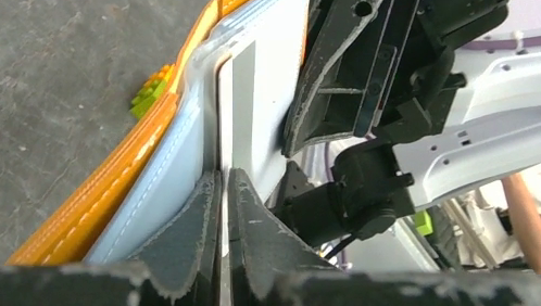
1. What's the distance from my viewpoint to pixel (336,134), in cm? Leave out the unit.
23.6
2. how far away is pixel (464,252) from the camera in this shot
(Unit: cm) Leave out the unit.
135.7
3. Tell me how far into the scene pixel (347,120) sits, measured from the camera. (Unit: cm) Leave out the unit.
24.5
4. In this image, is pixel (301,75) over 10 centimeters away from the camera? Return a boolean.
true
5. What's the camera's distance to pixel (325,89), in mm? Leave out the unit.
208
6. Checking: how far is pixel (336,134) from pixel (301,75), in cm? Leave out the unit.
5.2
